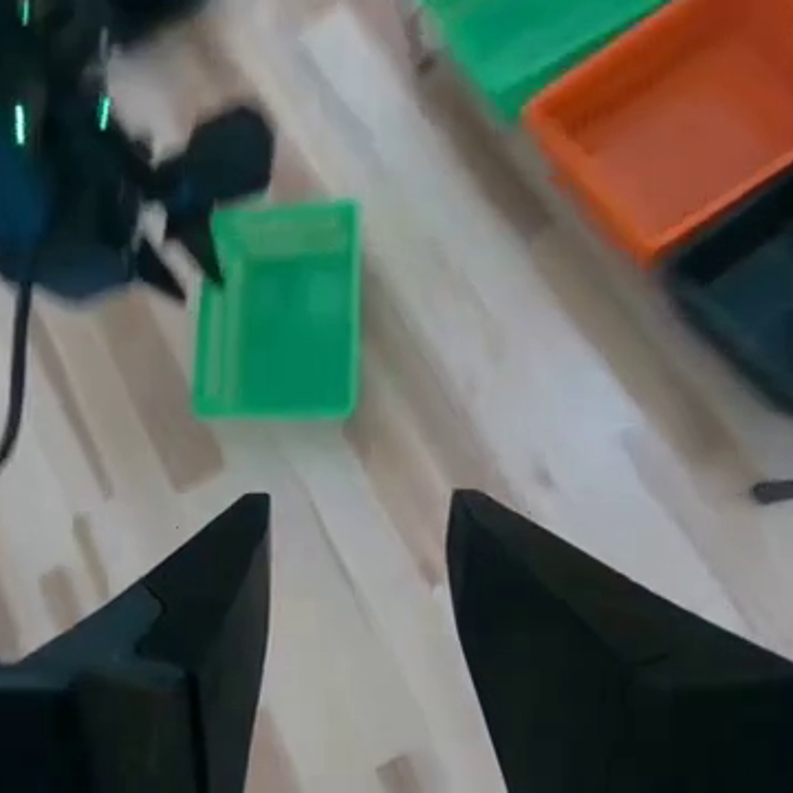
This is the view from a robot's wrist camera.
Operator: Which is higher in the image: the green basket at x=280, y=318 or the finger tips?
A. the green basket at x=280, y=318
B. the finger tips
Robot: A.
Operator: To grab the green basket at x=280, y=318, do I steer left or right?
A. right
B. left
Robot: B.
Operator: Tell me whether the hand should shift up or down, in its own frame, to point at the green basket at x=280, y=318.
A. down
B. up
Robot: A.
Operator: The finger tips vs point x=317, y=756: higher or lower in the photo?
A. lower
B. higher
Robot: B.
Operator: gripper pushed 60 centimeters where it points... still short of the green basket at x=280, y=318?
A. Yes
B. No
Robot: B.
